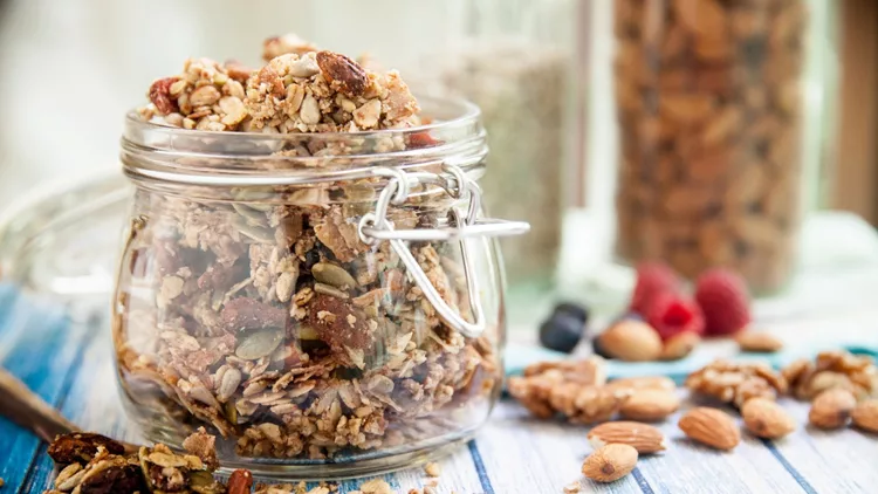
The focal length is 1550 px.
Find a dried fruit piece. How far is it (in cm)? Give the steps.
Position in the image: (81, 447)
Opposite edges: (47, 451), (123, 446)
Size in the image = sqrt((123 - 47)^2 + (451 - 446)^2) = 76 px
Physical size: about 2.0 cm
Depth = focal length * physical size / size in the image = 1550 * 2.0 / 76 = 40.8 cm
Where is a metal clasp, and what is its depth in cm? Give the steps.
Position in the image: (450, 233)
Opposite edges: (398, 170), (485, 324)
Size in the image = sqrt((485 - 398)^2 + (324 - 170)^2) = 177 px
Physical size: about 4.4 cm
Depth = focal length * physical size / size in the image = 1550 * 4.4 / 177 = 38.5 cm
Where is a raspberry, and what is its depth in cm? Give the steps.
Position in the image: (722, 301)
Opposite edges: (713, 269), (732, 333)
Size in the image = sqrt((732 - 713)^2 + (333 - 269)^2) = 67 px
Physical size: about 2.3 cm
Depth = focal length * physical size / size in the image = 1550 * 2.3 / 67 = 53.2 cm
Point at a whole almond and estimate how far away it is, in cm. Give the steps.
Position in the image: (629, 436)
Opposite edges: (589, 432), (666, 440)
Size in the image = sqrt((666 - 589)^2 + (440 - 432)^2) = 77 px
Physical size: about 2.1 cm
Depth = focal length * physical size / size in the image = 1550 * 2.1 / 77 = 42.3 cm
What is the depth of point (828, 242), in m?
0.659
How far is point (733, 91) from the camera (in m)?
0.565
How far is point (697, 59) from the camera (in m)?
0.566
